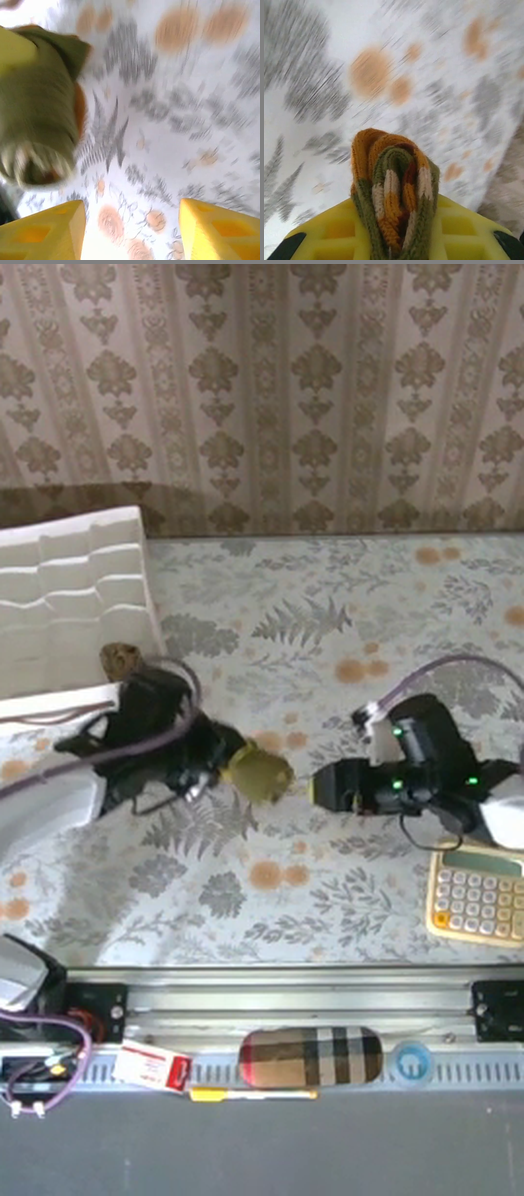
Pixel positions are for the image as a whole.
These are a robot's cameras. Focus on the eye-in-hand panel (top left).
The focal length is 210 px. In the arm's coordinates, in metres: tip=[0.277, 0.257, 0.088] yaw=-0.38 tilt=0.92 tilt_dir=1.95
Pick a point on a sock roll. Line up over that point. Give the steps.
Sock roll: pixel (31, 124)
Going straight down, the gripper lands at: (206, 192)
Offset right in the picture ~ -0.036 m
Offset up in the picture ~ 0.039 m
Picture right, in the arm's axes = (cos(yaw), sin(yaw)) = (cos(-0.38), sin(-0.38)) = (0.929, -0.371)
Picture up, in the arm's axes = (-sin(yaw), cos(yaw)) = (0.371, 0.929)
Move = offset right * picture right + offset up * picture up = -0.036 * (0.929, -0.371) + 0.039 * (0.371, 0.929) = (-0.019, 0.050) m
Target = tip + move = (0.277, 0.257) + (-0.019, 0.050) = (0.258, 0.307) m
Distance to move = sqrt((-0.019)**2 + 0.050**2) = 0.053 m
Lined up before the move (within 0.02 m)? 0.053 >= 0.02, so no
